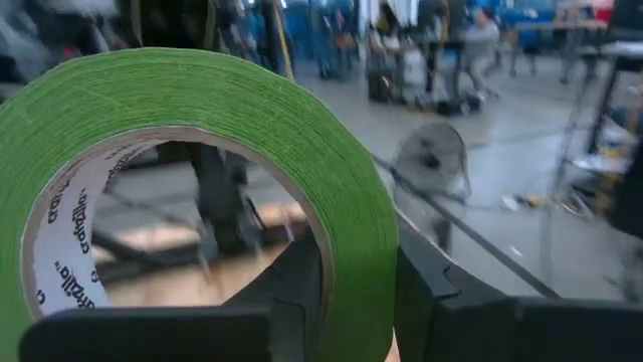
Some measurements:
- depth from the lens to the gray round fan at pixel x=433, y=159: 235.1 cm
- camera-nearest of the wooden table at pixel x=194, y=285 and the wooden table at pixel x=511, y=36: the wooden table at pixel x=194, y=285
